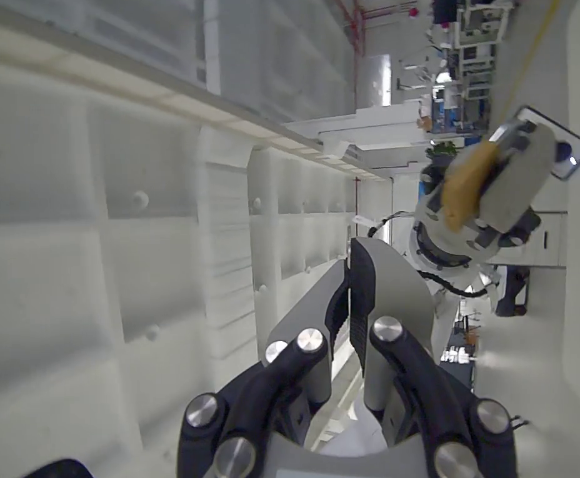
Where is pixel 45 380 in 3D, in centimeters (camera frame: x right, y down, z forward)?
(-178.9, 103.2, 224.5)

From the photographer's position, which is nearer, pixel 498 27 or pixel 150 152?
pixel 150 152

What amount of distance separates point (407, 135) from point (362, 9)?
2746mm

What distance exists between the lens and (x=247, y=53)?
3.718 meters

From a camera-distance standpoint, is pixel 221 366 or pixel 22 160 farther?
pixel 221 366

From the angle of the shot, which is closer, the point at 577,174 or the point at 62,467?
the point at 577,174

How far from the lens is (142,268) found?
2.998 metres

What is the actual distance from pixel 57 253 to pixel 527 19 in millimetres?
5099

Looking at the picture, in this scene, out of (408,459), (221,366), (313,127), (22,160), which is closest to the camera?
(408,459)

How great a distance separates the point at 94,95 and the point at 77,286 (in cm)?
152.0

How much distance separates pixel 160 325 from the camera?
10.322 ft

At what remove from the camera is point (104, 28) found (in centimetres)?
264.9

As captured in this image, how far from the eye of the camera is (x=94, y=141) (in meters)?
2.595

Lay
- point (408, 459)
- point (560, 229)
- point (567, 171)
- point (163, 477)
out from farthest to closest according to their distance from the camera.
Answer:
point (163, 477) → point (560, 229) → point (567, 171) → point (408, 459)

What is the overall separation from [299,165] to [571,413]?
14.878 ft

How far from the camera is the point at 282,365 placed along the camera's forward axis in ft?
0.261

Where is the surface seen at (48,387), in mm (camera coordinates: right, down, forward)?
(-1782, 1084, 2253)

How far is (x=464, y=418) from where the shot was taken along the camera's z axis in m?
0.061

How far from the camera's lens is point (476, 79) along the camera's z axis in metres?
4.787

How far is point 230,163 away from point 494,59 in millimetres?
4511

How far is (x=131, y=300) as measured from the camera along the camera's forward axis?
290.9 centimetres

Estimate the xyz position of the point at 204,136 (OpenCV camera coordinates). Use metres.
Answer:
(-0.906, -1.105, 3.421)

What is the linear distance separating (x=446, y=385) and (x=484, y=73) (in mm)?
6310
